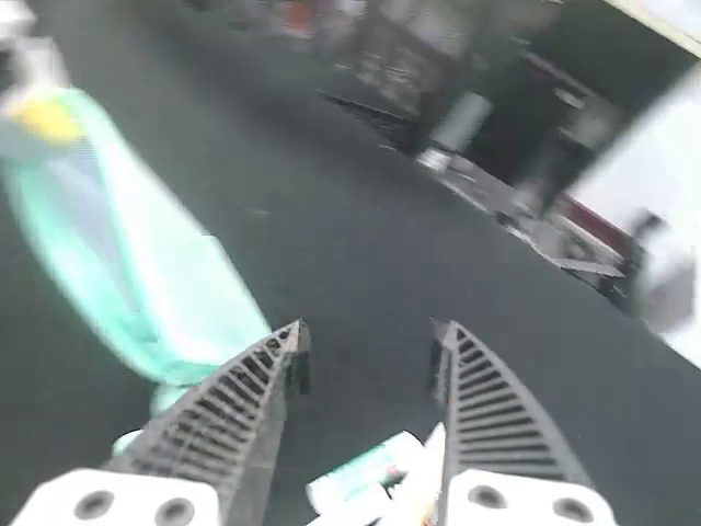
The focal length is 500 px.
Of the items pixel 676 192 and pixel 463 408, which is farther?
pixel 676 192

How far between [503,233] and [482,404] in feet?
1.450

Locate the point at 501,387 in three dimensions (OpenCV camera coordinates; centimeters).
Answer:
(3.1, 2.6, 10.1)

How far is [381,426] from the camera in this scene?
36.2 centimetres

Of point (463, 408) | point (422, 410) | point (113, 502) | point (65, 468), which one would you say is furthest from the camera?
point (422, 410)

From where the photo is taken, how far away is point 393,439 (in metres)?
0.352

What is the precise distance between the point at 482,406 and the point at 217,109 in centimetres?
47.3

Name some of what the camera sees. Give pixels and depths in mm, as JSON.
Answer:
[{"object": "stationery", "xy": [367, 482], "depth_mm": 329}]

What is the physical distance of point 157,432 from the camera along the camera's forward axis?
89 millimetres

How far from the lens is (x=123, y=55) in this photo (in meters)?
0.513

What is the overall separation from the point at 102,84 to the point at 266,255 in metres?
0.244

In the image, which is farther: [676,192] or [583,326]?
[676,192]

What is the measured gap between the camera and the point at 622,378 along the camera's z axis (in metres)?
0.446

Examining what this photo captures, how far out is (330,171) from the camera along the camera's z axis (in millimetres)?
499

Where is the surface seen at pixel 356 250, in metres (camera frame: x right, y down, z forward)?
(0.010, -0.006, 0.451)

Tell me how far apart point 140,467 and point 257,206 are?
37.8 cm

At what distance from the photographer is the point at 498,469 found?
0.271ft

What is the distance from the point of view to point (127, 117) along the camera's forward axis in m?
0.466
